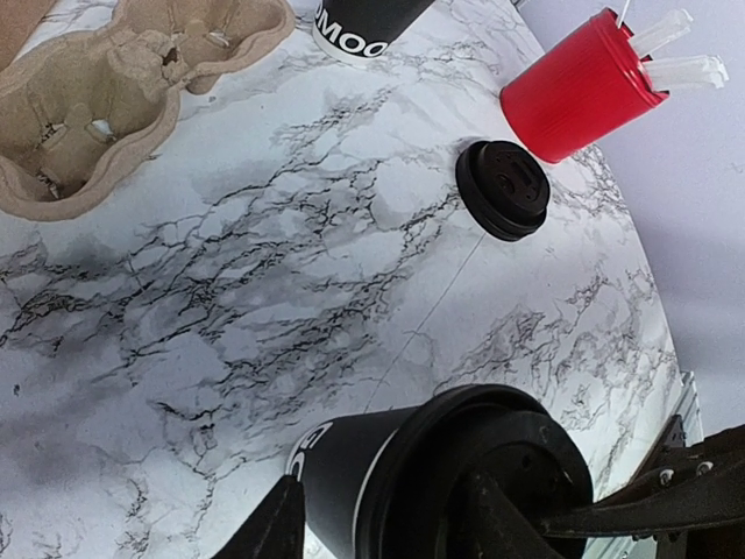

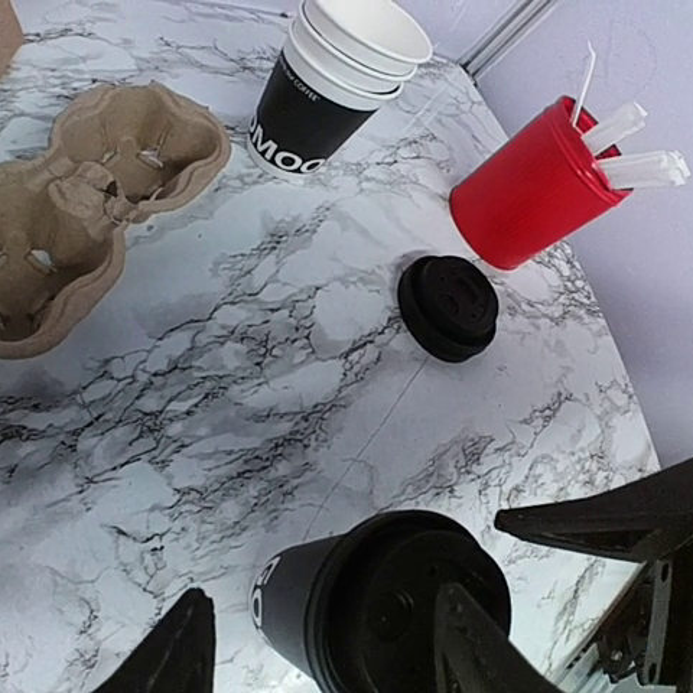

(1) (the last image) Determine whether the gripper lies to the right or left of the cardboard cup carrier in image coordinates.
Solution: Right
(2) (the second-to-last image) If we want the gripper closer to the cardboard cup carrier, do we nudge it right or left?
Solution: Left
